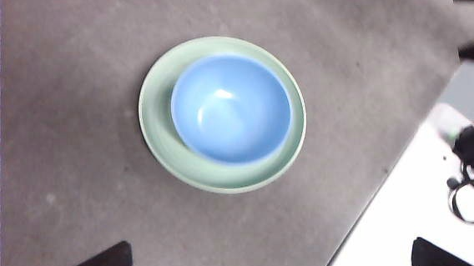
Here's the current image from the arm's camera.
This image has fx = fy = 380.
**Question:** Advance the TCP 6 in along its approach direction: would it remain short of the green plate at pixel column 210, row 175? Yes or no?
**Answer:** Yes.

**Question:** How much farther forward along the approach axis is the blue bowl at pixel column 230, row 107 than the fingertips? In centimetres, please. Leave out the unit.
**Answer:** 38

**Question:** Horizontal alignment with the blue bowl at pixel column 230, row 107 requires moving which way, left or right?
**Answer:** left

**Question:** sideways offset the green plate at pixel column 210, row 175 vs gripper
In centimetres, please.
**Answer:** left 8

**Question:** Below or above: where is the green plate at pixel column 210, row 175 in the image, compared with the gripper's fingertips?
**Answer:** Above.

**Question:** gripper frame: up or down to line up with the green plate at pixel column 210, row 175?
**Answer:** down

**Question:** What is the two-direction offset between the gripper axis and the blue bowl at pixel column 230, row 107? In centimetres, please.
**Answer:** left 6 / down 4

